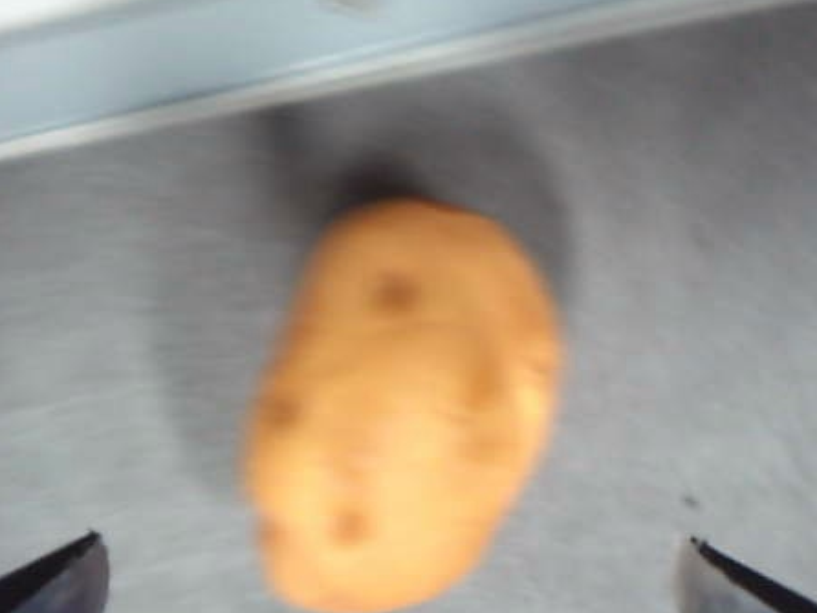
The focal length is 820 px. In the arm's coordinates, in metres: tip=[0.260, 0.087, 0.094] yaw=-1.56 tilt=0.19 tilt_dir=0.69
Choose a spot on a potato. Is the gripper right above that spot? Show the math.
Potato: pixel (403, 403)
Where the gripper would land: (430, 469)
Gap right in the image ≈ -0.007 m
Gap up in the image ≈ 0.015 m
Image right, in the arm's axes = (cos(yaw), sin(yaw)) = (cos(-1.56), sin(-1.56)) = (0.011, -1.000)
Image up, in the arm's axes = (-sin(yaw), cos(yaw)) = (1.000, 0.011)
Move = gap right * image right + gap up * image up = -0.007 * (0.011, -1.000) + 0.015 * (1.000, 0.011) = (0.015, 0.007) m
New position = tip + move = (0.260, 0.087) + (0.015, 0.007) = (0.275, 0.094) m
Distance to move = sqrt(0.015^2 + 0.007^2) = 0.017 m
Lined up (within 0.02 m)? 0.017 < 0.02, so yes
